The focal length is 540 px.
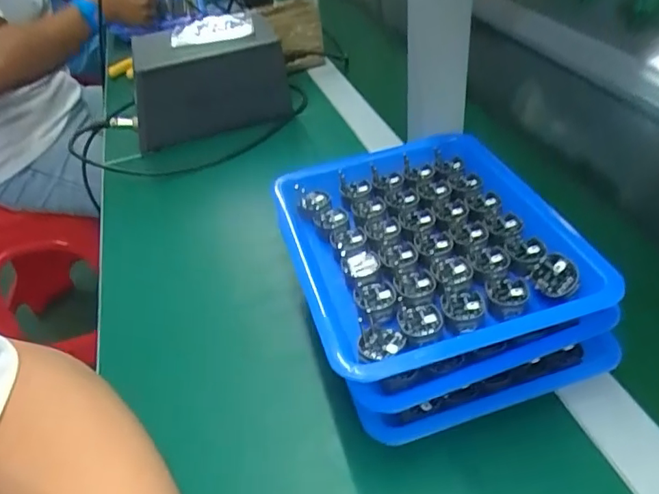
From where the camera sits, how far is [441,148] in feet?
1.427

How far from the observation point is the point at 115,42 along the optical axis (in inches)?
42.14

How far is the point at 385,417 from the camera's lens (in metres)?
0.316

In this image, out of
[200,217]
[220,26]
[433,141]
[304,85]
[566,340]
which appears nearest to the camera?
[566,340]

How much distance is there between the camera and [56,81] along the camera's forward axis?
42.40 inches

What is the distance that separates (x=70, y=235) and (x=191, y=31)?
570mm

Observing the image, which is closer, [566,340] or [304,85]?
[566,340]

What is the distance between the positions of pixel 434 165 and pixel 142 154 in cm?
39.9

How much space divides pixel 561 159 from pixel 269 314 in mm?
1178

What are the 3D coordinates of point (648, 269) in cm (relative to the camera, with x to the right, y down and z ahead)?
(86.4, 6.2, 142.8)

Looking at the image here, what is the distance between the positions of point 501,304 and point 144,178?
0.448 metres

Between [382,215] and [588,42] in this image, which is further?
[588,42]

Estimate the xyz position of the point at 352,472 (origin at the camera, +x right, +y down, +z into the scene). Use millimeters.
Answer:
(14, 134, 319)

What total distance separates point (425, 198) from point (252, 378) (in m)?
0.195

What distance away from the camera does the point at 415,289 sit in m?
0.334

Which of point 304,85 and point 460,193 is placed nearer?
point 460,193

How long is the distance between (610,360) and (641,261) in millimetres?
1278

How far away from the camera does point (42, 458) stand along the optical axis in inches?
11.09

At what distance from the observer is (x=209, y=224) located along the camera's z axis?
1.954 ft

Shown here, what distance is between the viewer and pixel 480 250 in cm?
35.0

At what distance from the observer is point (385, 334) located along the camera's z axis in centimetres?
30.9

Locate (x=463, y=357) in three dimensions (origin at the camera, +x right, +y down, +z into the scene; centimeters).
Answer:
(7.8, 6.4, 30.9)

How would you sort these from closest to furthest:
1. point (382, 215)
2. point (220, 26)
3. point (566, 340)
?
point (566, 340) < point (382, 215) < point (220, 26)
